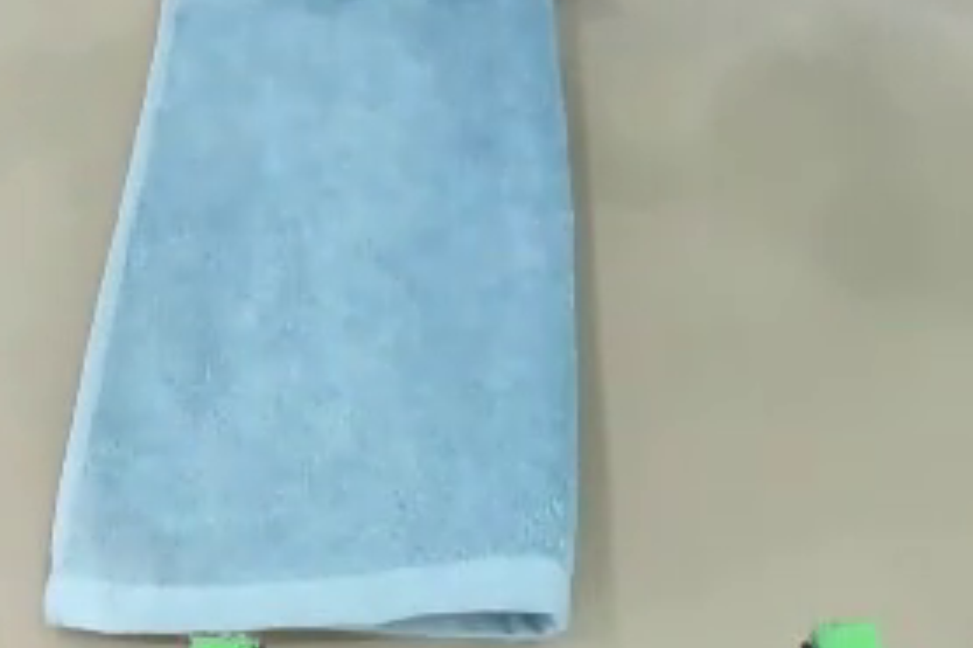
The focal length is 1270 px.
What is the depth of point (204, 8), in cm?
54.7
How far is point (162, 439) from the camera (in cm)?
43.2
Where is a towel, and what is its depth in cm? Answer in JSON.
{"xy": [323, 425], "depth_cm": 43.9}
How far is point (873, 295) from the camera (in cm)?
48.5
